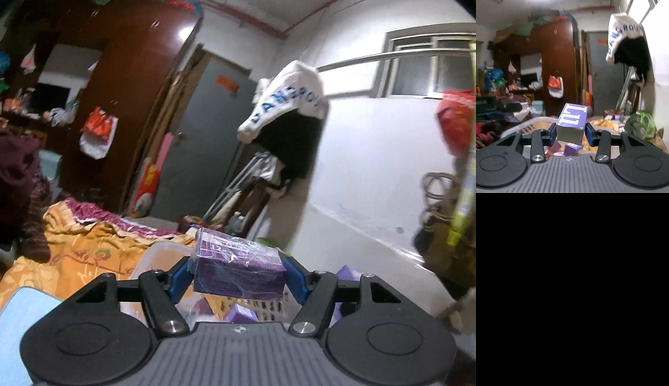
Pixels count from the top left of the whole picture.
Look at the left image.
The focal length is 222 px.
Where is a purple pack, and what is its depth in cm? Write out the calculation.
Location: (238, 267)
Edge pixels: (192, 258), (286, 274)
Apparent span = √((286 − 192)² + (274 − 258)²) = 95 px
True span ≈ 5.6 cm
Depth = focal length × true span ÷ apparent span = 222 × 5.6 ÷ 95 = 13.1 cm
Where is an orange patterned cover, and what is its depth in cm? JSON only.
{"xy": [80, 252], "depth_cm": 65.9}
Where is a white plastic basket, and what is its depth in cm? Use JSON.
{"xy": [155, 255], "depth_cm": 28.0}
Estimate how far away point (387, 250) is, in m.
0.69
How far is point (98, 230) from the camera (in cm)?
87.7
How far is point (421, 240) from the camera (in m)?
0.42
